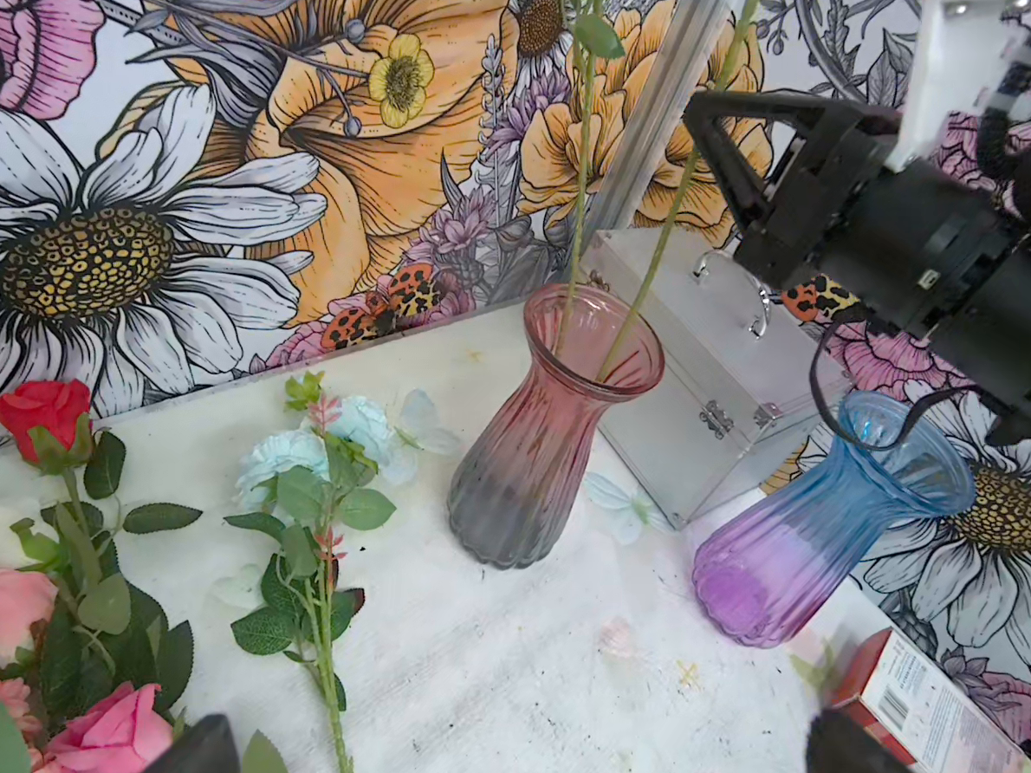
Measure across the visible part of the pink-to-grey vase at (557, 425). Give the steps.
Physical span ≈ 22.3 cm
Endpoints: (499, 566), (612, 295)
Span in pixels = √((612 − 499)² + (566 − 295)²) = 294 px
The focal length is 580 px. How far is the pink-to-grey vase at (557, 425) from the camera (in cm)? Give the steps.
Distance from the camera = focal length × physical span ÷ span in pixels = 580 × 22.3 ÷ 294 = 44.0 cm
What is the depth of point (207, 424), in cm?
50.1
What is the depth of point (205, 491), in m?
0.458
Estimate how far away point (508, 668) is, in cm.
44.7
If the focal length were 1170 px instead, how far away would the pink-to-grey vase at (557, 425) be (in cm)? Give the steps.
Distance from the camera = focal length × physical span ÷ span in pixels = 1170 × 22.3 ÷ 294 = 88.7 cm
